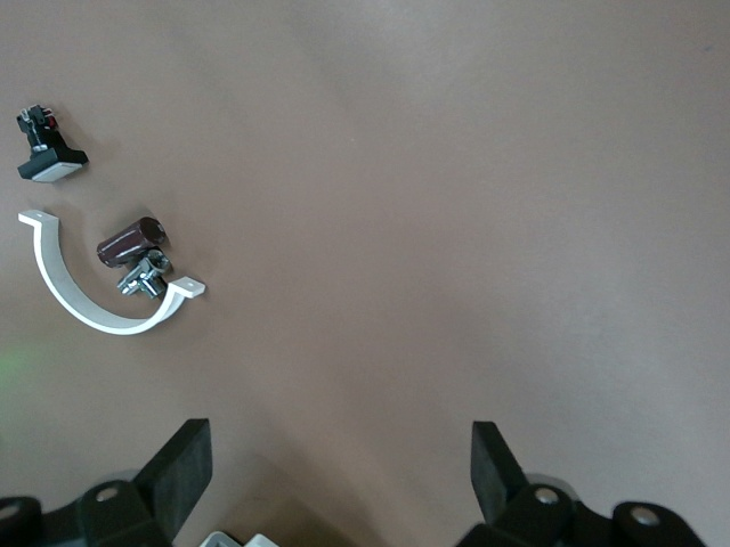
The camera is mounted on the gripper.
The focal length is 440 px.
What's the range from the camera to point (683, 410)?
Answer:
About 39.3 centimetres.
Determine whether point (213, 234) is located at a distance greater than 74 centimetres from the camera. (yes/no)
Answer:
No.
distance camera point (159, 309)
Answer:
About 43.8 centimetres.
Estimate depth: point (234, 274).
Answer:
About 43.7 centimetres.
